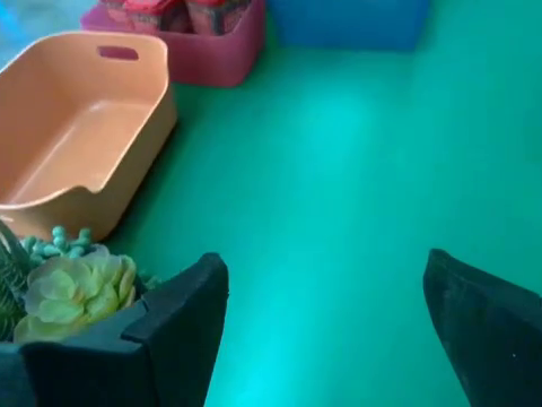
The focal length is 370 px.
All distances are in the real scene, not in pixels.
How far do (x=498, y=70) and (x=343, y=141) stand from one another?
0.201 meters

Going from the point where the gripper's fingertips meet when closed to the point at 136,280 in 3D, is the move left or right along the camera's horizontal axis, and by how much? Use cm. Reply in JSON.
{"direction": "left", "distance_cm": 10.1}

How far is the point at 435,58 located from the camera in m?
0.413

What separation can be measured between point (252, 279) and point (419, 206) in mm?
152

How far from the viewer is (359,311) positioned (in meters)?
0.258

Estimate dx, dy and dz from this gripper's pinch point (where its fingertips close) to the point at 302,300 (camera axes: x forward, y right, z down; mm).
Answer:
(160, 7, 51)

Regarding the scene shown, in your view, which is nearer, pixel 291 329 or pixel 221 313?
pixel 221 313

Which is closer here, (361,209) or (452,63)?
(361,209)

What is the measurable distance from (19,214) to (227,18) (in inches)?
11.23

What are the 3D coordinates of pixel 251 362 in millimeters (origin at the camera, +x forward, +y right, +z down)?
(248, -13, 108)

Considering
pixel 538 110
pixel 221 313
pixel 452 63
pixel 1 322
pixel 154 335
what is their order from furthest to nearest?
pixel 452 63
pixel 538 110
pixel 1 322
pixel 221 313
pixel 154 335

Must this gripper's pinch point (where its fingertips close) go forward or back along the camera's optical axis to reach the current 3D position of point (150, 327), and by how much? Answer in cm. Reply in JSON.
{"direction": "back", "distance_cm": 4.5}

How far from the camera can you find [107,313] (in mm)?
206

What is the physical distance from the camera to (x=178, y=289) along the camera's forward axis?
0.260ft

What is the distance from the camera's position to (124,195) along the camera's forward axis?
31.8 cm

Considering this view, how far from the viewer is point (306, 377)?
9.36 inches

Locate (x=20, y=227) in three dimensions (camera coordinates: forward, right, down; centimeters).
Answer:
(26.8, -17.7, 1.7)

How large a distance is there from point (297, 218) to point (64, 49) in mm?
292

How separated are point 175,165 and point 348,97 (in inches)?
7.67

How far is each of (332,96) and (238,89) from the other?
0.353 ft

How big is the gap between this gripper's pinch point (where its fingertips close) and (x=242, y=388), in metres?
0.169

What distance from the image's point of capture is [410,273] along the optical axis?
0.269 m

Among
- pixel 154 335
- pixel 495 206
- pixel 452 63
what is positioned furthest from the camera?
pixel 452 63

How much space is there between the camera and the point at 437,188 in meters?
0.310

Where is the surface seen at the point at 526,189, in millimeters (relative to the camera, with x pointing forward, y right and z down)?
(297, 218, -12)

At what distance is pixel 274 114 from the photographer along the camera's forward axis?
390 mm

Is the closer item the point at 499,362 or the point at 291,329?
the point at 499,362
